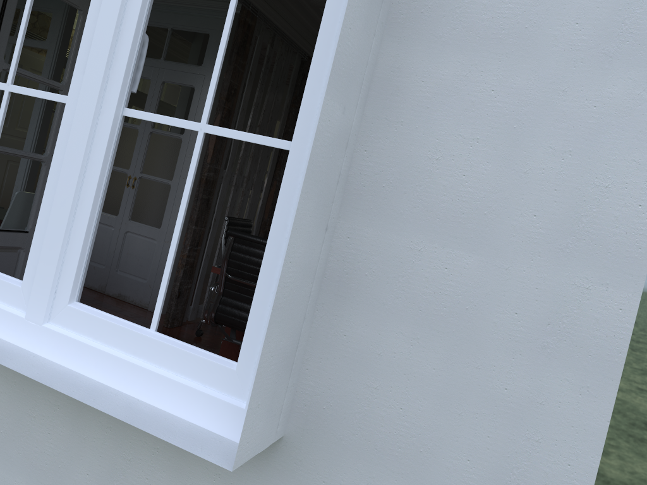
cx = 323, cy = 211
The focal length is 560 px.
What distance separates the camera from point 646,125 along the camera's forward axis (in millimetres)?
1199

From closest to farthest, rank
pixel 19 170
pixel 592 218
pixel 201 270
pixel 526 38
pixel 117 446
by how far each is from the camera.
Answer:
pixel 592 218 < pixel 526 38 < pixel 117 446 < pixel 19 170 < pixel 201 270

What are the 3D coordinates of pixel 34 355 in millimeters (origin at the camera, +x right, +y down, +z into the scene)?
(-802, 401, 1552)

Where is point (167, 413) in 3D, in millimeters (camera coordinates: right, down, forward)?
(-388, 504, 1389)

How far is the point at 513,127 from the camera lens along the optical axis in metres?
1.29

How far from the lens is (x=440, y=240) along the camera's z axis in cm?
133

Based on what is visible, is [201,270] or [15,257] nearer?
[15,257]

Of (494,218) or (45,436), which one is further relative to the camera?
(45,436)

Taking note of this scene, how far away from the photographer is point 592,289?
3.97 ft

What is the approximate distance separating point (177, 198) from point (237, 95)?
1073mm

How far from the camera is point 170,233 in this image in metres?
5.02

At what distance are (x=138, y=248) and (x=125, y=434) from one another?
3747 mm

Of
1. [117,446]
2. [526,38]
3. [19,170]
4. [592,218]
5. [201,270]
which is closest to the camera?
[592,218]

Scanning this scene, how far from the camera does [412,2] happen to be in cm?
141

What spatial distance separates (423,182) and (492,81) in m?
0.29

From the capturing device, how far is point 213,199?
4879mm

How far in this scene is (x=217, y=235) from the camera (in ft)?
25.5

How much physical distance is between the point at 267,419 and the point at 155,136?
14.2 ft

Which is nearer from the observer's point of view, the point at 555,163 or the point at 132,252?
the point at 555,163

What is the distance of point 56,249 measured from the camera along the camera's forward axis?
1.57 m

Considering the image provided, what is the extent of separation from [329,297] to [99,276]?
442cm

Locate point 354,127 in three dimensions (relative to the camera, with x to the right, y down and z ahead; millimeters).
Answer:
(76, -207, 1390)

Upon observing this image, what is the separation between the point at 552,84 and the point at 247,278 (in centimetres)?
237
